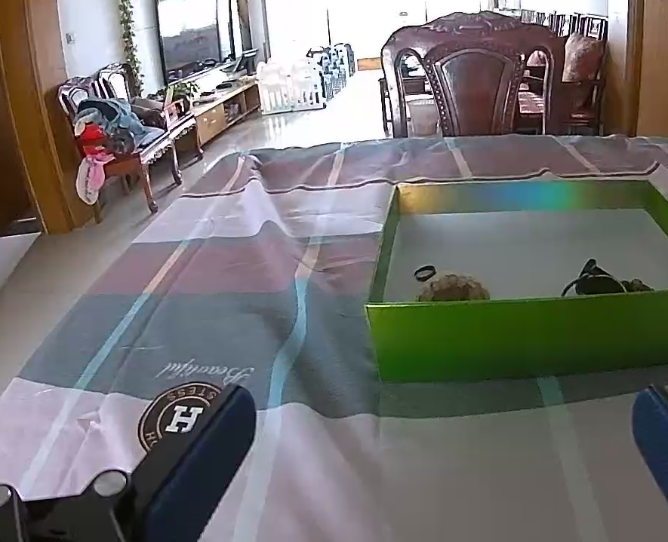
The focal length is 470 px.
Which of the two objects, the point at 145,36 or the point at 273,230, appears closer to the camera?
the point at 273,230

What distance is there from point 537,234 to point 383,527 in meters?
0.336

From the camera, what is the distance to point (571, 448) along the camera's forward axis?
9.94 inches

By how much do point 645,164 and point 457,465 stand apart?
621mm

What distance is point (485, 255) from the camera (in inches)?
17.80

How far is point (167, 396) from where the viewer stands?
36.3cm

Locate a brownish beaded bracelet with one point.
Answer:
(452, 288)

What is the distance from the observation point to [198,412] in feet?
1.133

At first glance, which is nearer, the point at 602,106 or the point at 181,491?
the point at 181,491

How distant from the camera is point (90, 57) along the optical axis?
3015mm

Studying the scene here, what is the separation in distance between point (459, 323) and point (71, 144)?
335.0cm

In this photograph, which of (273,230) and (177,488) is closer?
(177,488)

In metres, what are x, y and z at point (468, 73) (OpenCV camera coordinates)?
(0.306, -0.477, 1.009)

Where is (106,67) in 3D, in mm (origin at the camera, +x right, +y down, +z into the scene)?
(-1926, -1563, 3174)

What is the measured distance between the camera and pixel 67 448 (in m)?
0.322

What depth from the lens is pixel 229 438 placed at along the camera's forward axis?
0.104m

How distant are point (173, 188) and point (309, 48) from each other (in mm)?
2930

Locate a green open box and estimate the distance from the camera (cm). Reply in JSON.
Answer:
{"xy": [548, 330], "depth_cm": 28.4}

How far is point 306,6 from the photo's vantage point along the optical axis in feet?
16.831
